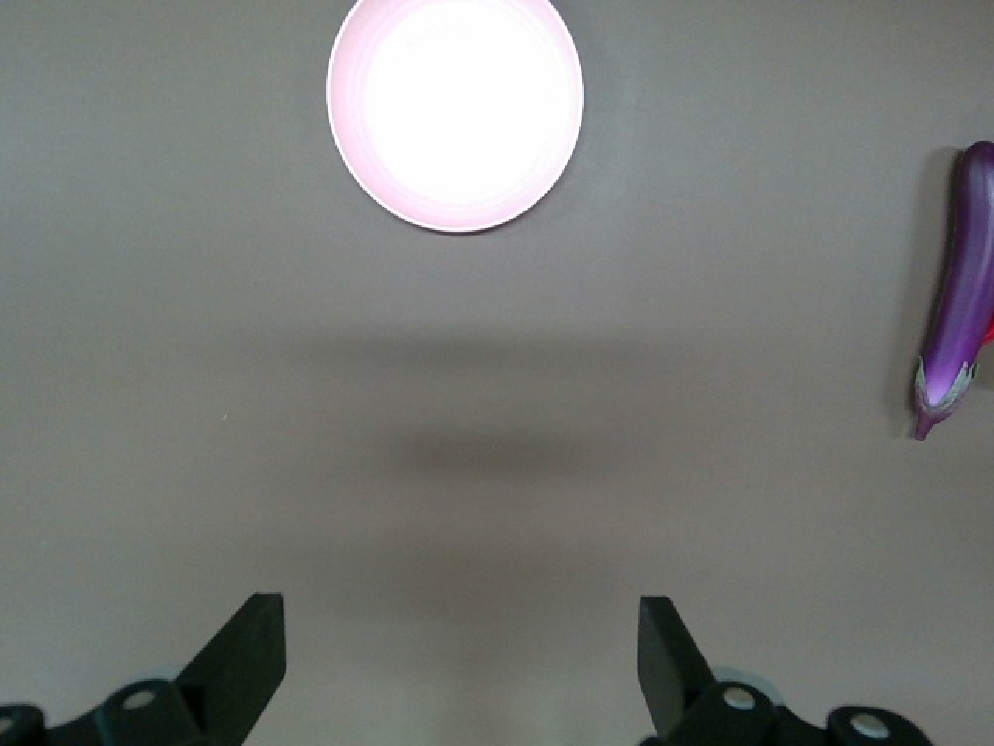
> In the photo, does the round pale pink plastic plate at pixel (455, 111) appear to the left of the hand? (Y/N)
Y.
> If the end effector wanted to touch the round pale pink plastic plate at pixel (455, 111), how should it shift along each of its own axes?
Left 2.7 cm, up 24.8 cm, forward 33.9 cm.
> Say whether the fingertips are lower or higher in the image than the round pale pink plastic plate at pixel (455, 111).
Lower.
